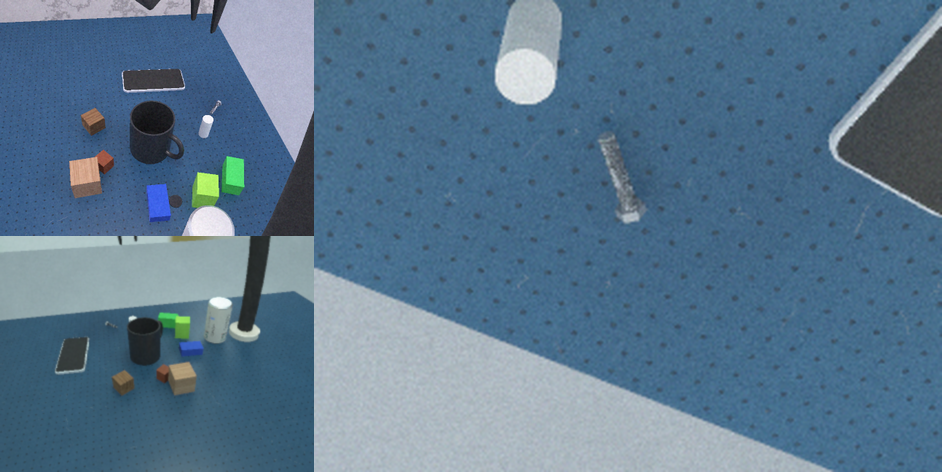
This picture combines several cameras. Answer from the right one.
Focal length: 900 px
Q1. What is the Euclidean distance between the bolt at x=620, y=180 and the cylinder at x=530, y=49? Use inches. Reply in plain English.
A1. The cylinder at x=530, y=49 lies at a distance from the bolt at x=620, y=180 of about 4.0 in.

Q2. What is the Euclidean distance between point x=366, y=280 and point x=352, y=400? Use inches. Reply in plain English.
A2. Point x=352, y=400 lies at a distance from point x=366, y=280 of about 50.7 in.

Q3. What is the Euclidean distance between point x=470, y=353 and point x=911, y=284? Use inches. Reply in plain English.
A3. Point x=911, y=284 lies at a distance from point x=470, y=353 of about 47.7 in.

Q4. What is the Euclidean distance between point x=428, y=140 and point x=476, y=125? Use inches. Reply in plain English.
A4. Point x=476, y=125 lies at a distance from point x=428, y=140 of about 1.0 in.

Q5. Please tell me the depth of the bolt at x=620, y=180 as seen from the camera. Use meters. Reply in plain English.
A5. Looking through the camera, the bolt at x=620, y=180 is about 0.413 m away.

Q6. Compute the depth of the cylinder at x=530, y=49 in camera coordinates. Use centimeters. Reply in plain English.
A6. The cylinder at x=530, y=49 appears at a camera distance of 32.7 cm.

